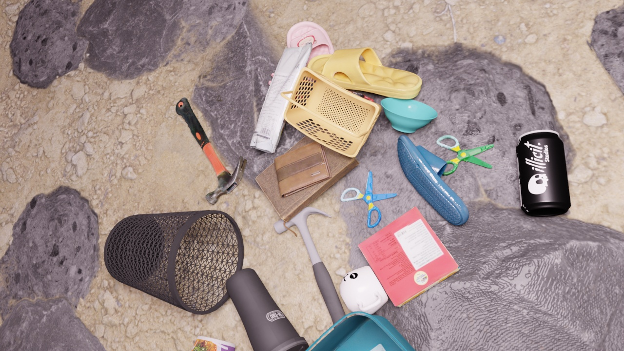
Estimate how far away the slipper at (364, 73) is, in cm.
100.1
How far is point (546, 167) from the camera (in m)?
0.780
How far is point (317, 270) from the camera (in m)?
0.928
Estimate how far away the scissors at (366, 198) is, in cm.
96.7
